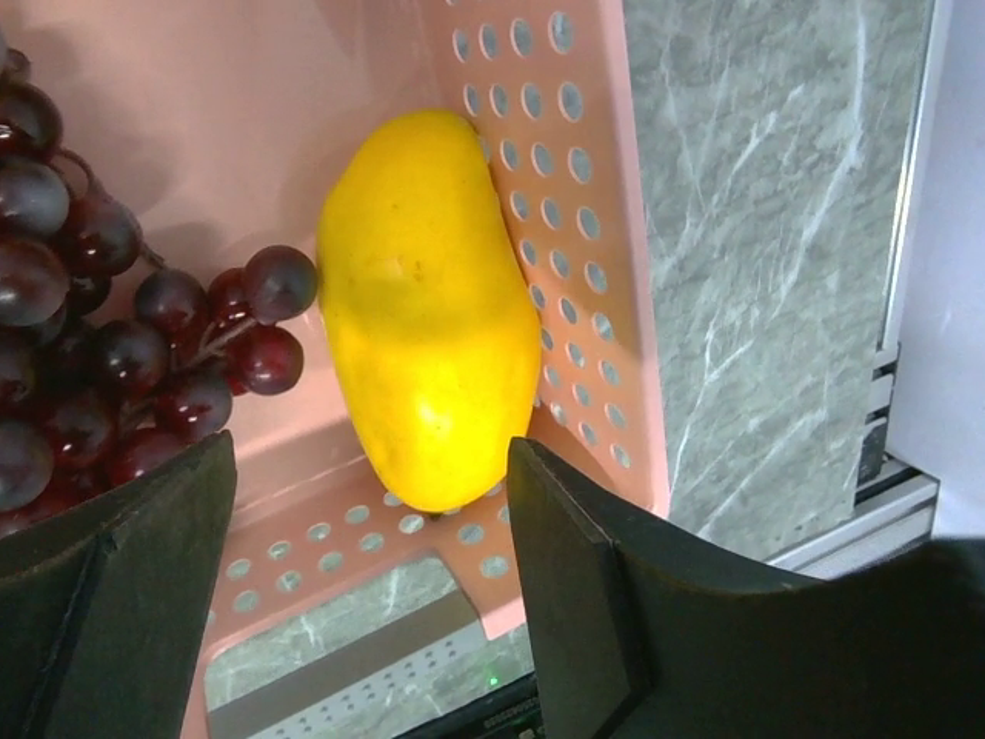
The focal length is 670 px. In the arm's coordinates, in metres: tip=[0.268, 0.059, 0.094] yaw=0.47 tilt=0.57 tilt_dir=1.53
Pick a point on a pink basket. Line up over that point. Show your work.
Pink basket: at (223, 96)
Spot straight below the gripper: (304, 333)
Offset right in the picture ≈ -0.020 m
Offset up in the picture ≈ 0.074 m
Picture right, in the arm's axes = (cos(yaw), sin(yaw)) = (cos(0.47), sin(0.47)) = (0.892, 0.453)
Picture up, in the arm's axes = (-sin(yaw), cos(yaw)) = (-0.453, 0.892)
Move = offset right × picture right + offset up × picture up = -0.020 × (0.892, 0.453) + 0.074 × (-0.453, 0.892) = (-0.051, 0.057) m
New position = tip + move = (0.268, 0.059) + (-0.051, 0.057) = (0.217, 0.116) m
Length of the move = √((-0.051)² + 0.057²) = 0.076 m
Lined up before moving (within 0.02 m)? 0.076 ≥ 0.02, so no
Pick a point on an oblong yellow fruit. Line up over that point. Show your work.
Oblong yellow fruit: at (427, 308)
Spot straight below the gripper: (304, 333)
Offset right in the picture ≈ 0.025 m
Offset up in the picture ≈ 0.021 m
Picture right, in the arm's axes = (cos(yaw), sin(yaw)) = (cos(0.47), sin(0.47)) = (0.892, 0.453)
Picture up, in the arm's axes = (-sin(yaw), cos(yaw)) = (-0.453, 0.892)
Move = offset right × picture right + offset up × picture up = 0.025 × (0.892, 0.453) + 0.021 × (-0.453, 0.892) = (0.013, 0.030) m
New position = tip + move = (0.268, 0.059) + (0.013, 0.030) = (0.281, 0.089) m
Length of the move = √(0.013² + 0.030²) = 0.033 m
Lined up before moving (within 0.02 m)? 0.033 ≥ 0.02, so no
